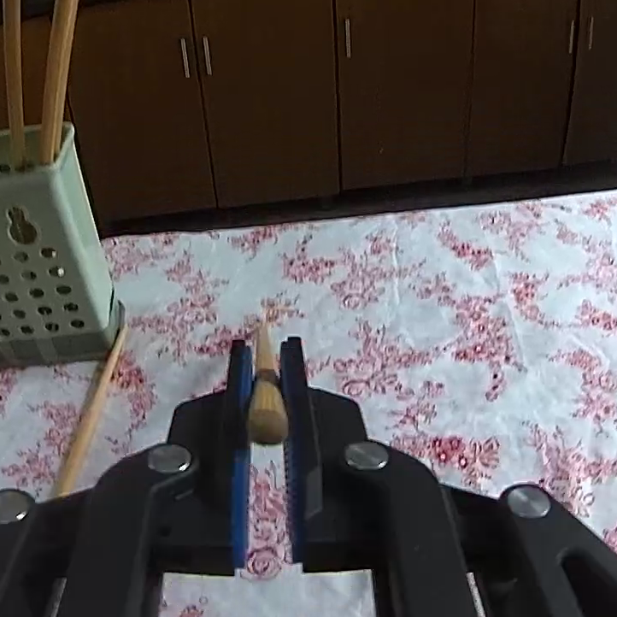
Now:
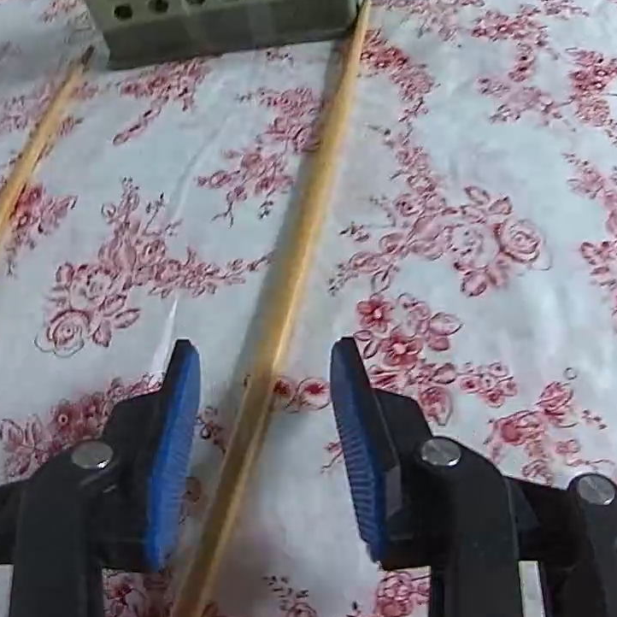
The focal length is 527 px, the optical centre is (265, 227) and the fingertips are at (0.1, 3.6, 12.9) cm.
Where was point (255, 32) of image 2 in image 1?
[45, 355]
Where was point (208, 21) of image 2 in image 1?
[13, 347]
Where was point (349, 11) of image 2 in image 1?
[108, 339]
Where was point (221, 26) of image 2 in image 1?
[22, 350]
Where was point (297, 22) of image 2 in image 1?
[71, 349]
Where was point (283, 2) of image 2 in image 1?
[59, 337]
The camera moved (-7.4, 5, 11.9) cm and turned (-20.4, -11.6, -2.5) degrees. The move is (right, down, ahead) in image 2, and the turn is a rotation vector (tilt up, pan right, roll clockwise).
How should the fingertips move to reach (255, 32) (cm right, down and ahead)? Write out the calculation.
Match in image 1: (45, 355)
Lens distortion: too large to triangulate
Estimated depth: about 23.9 cm
Right of the camera: about -0.5 cm
Down from the camera: about -9.3 cm
Offset = (right, down, depth) - fingertips = (-0.5, -9.3, 23.9) - (0.1, 3.6, 12.9) = (-0.6, -12.9, 11.0) cm
Between the fingers? no
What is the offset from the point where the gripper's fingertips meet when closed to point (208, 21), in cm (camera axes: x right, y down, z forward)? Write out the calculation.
Match in image 1: (13, 347)
Lens distortion: too large to triangulate
Estimated depth: about 23.6 cm
Right of the camera: about -2.7 cm
Down from the camera: about -9.8 cm
Offset = (right, down, depth) - fingertips = (-2.7, -9.8, 23.6) - (0.1, 3.6, 12.9) = (-2.8, -13.4, 10.7) cm
Between the fingers? no
